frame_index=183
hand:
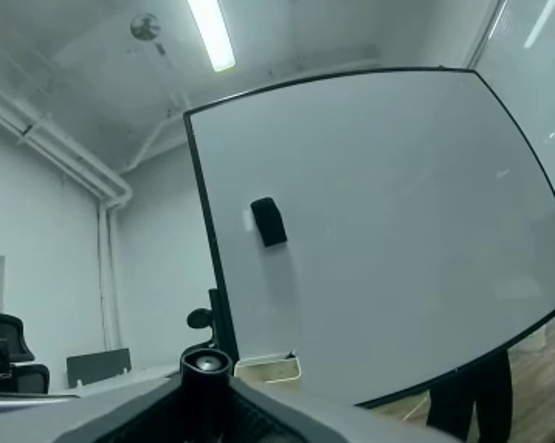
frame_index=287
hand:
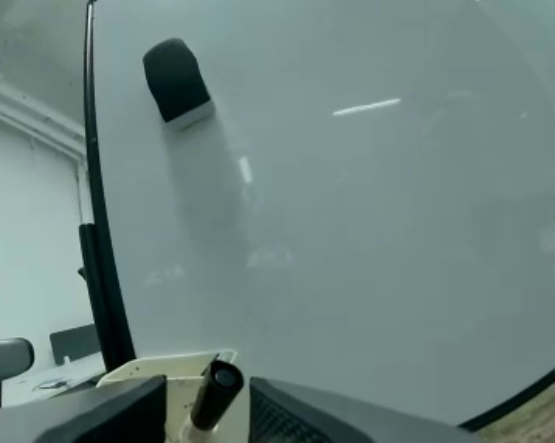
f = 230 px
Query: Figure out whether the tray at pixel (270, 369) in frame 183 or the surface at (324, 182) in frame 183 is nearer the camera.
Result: The tray at pixel (270, 369) in frame 183
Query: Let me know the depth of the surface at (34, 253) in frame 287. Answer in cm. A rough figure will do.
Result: 120 cm
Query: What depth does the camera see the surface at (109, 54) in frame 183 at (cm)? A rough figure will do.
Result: 162 cm
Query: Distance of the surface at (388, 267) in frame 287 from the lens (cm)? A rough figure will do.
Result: 20 cm
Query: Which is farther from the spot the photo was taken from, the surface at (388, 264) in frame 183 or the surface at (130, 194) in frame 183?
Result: The surface at (130, 194) in frame 183
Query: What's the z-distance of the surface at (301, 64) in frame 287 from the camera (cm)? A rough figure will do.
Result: 25 cm
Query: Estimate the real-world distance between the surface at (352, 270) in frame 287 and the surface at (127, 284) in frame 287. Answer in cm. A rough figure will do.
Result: 22 cm
